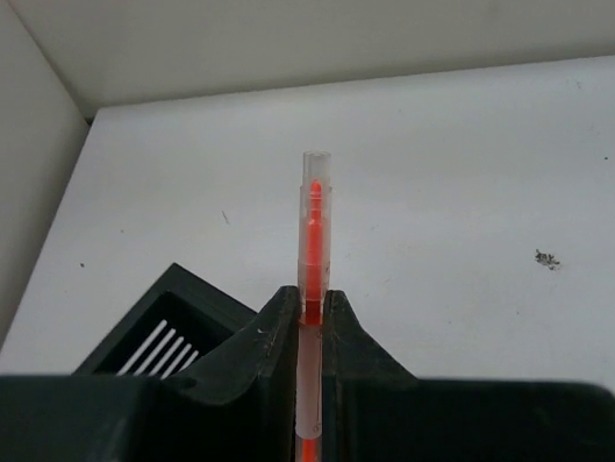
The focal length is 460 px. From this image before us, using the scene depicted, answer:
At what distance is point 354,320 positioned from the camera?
0.113m

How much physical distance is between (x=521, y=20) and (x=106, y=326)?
52.1cm

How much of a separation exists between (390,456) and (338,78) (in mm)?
561

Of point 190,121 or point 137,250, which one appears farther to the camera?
point 190,121

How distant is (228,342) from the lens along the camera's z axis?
0.098 meters

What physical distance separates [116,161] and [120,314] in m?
0.206

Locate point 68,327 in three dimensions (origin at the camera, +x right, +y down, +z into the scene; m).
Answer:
(-0.217, 0.088, 0.415)

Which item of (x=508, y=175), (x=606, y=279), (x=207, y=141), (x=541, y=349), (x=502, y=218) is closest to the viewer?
(x=541, y=349)

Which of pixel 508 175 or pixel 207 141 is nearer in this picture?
pixel 508 175

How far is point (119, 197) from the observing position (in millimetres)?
500

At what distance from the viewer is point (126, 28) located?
51.4 cm

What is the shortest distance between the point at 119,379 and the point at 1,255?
1.694ft

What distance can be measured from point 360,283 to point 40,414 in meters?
0.363

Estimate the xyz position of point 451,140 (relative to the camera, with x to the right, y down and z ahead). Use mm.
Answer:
(149, -93, 465)

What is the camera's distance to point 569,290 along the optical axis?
35.1 cm

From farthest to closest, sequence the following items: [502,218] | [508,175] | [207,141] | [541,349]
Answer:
[207,141] → [508,175] → [502,218] → [541,349]

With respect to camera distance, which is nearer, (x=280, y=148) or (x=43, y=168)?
(x=280, y=148)

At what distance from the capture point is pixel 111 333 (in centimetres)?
25.3

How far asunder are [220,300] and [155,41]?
391 millimetres

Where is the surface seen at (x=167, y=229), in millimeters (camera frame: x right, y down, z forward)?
(-139, -1, 461)

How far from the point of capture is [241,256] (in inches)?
16.76

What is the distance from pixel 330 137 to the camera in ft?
1.628

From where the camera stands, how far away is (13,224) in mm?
481
